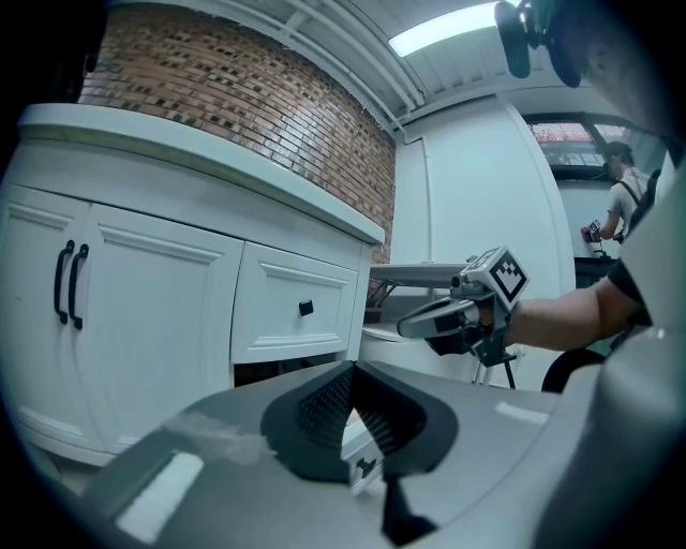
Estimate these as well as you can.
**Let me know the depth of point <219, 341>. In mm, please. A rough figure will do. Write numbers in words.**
Two hundred twenty-five millimetres.

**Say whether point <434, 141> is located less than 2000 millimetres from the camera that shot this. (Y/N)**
Y.

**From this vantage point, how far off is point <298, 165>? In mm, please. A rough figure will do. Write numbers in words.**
Seven hundred seventy-one millimetres.

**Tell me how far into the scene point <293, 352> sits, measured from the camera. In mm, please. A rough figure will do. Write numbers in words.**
Three hundred twenty-two millimetres.

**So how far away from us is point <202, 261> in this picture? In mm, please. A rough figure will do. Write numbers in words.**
Two hundred seven millimetres.

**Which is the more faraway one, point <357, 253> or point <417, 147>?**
Point <417, 147>.

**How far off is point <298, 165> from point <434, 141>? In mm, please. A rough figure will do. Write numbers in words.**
One thousand three hundred eighty-three millimetres.

